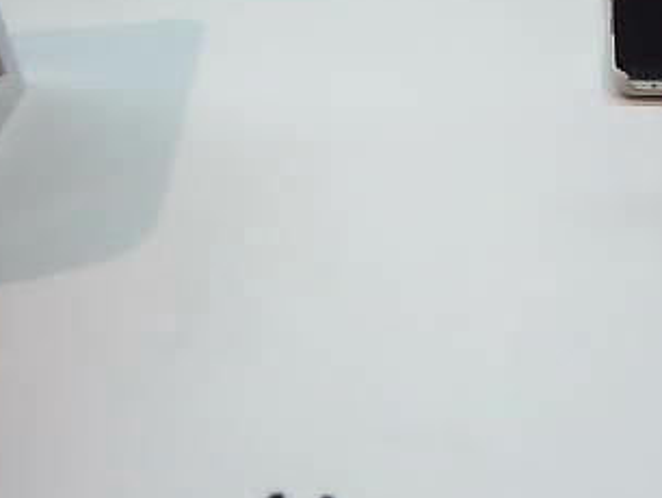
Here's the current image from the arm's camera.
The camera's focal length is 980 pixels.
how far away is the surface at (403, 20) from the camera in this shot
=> About 46.0 centimeters.
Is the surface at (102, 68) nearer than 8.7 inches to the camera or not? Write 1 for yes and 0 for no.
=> 0
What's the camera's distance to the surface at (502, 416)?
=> It's about 27.2 centimeters away.
